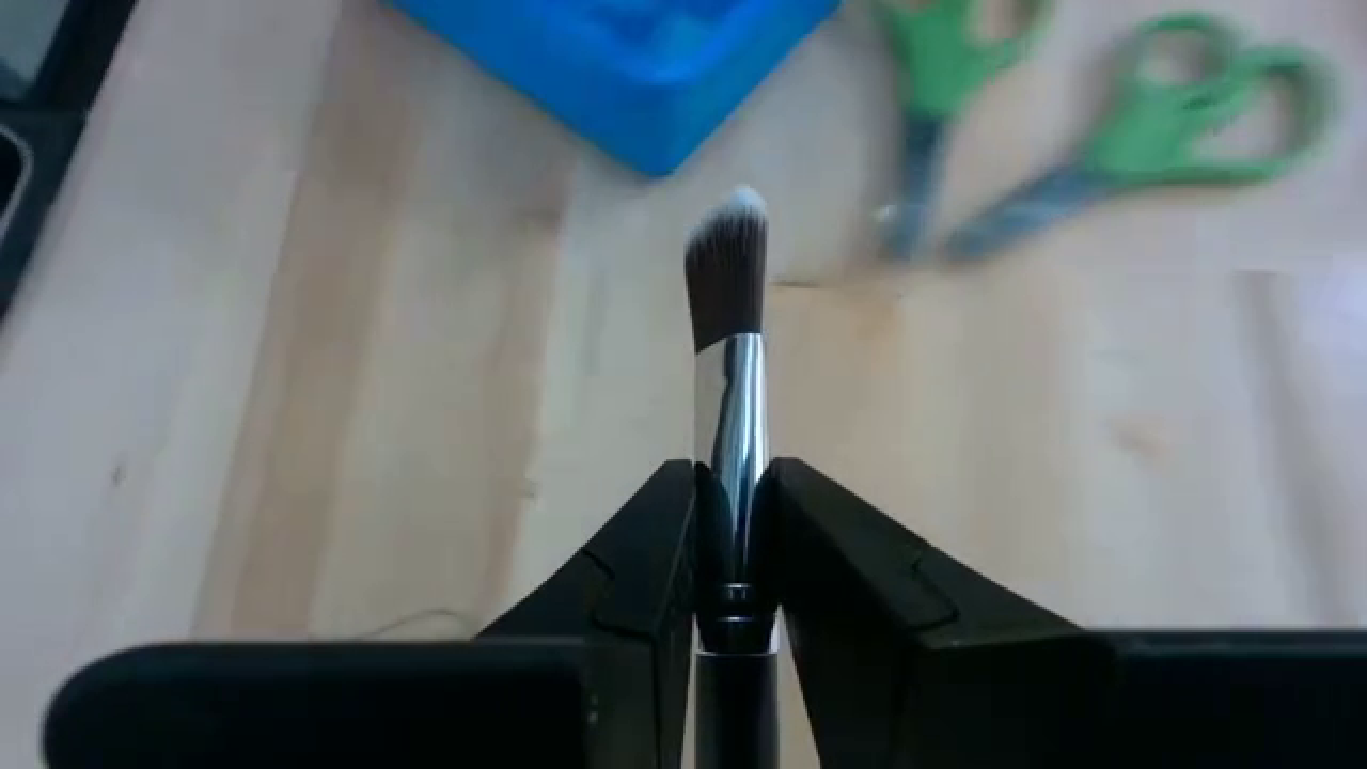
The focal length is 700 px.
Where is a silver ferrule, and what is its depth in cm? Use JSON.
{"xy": [729, 438], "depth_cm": 10.1}
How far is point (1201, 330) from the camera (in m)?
0.174
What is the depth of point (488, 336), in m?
0.173
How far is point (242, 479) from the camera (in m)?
0.162
